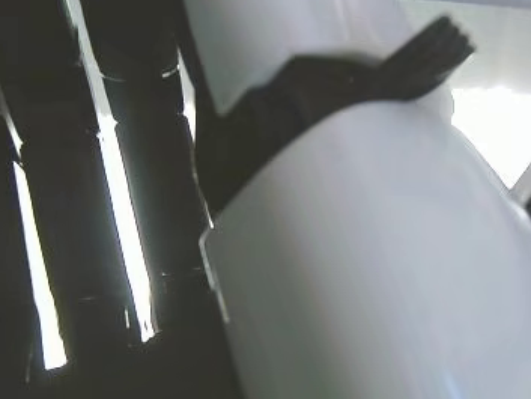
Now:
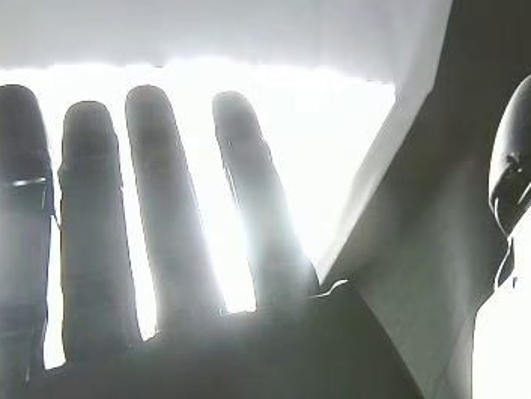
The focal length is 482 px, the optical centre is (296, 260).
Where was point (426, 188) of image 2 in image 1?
out of view
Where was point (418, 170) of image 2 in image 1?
out of view
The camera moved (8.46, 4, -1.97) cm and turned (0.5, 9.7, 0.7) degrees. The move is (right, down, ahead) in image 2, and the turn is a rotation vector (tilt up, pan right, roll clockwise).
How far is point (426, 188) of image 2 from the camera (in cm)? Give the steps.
Same point in image 1: out of view, so can't triangulate
Depth by eye ≈ 82.4 cm
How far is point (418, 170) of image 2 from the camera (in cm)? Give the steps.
Same point in image 1: out of view, so can't triangulate
Depth by eye ≈ 78.6 cm
